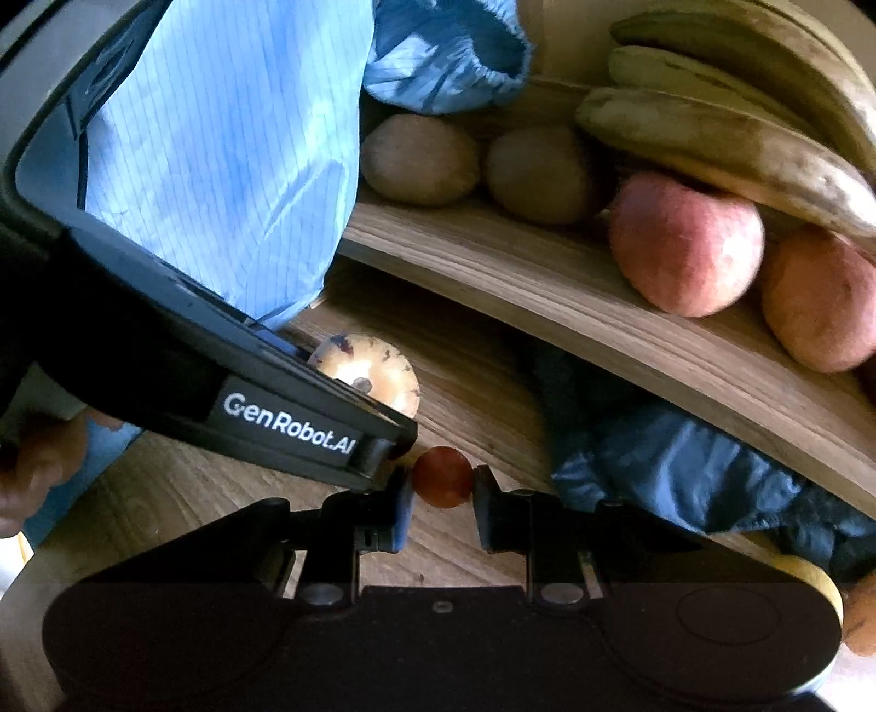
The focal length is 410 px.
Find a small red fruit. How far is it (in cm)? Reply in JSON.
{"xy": [442, 475], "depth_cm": 12.4}
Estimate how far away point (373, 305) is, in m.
0.251
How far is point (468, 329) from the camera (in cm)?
23.5
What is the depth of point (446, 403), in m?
0.201
